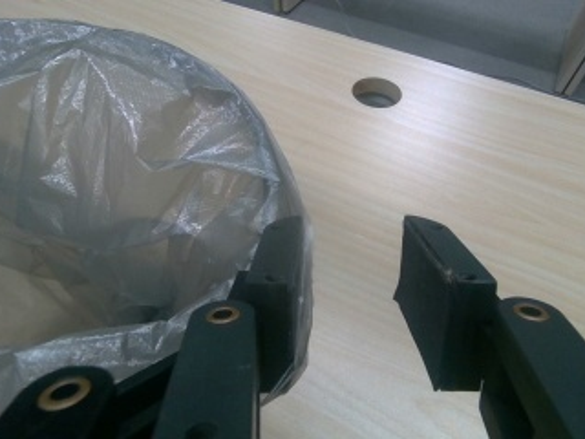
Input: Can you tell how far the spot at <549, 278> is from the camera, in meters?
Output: approx. 0.271 meters
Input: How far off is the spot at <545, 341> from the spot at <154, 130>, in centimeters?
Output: approx. 15.9 centimeters
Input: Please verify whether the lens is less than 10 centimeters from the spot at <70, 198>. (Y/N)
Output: N
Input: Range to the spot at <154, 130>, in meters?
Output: approx. 0.171 meters
